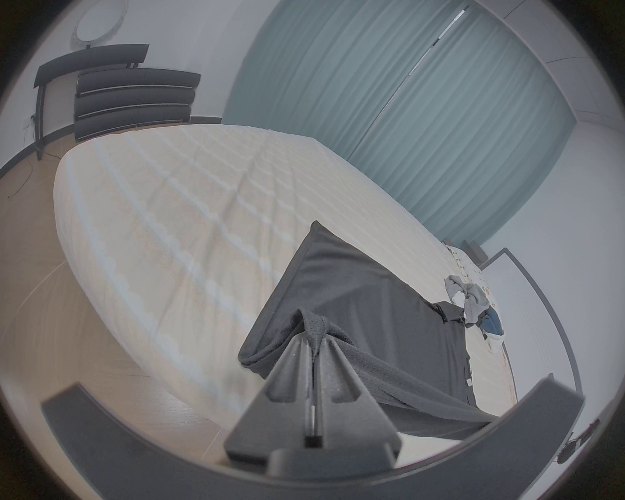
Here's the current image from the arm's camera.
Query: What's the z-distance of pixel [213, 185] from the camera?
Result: 27.0cm
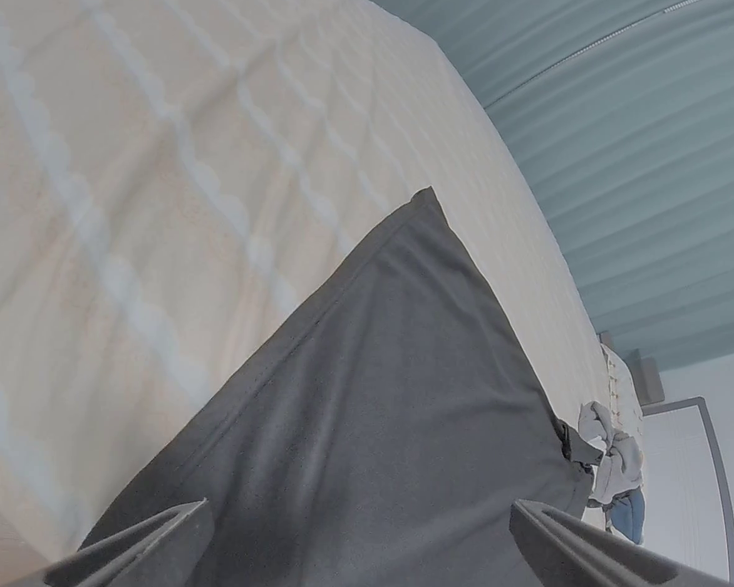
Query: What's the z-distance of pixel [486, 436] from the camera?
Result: 26.9cm
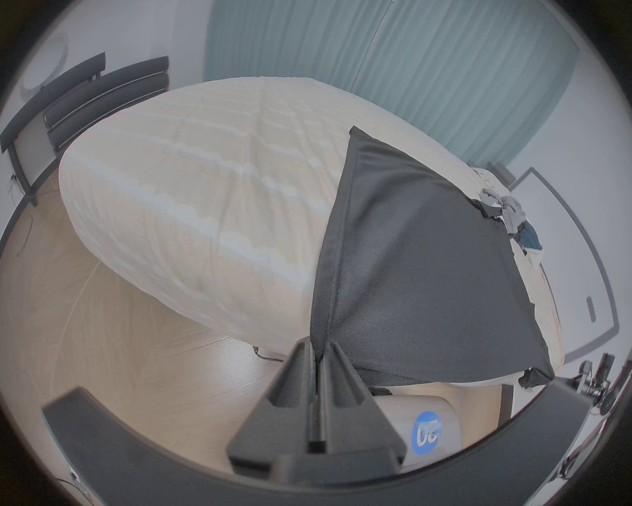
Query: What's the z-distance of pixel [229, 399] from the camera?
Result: 33.5cm
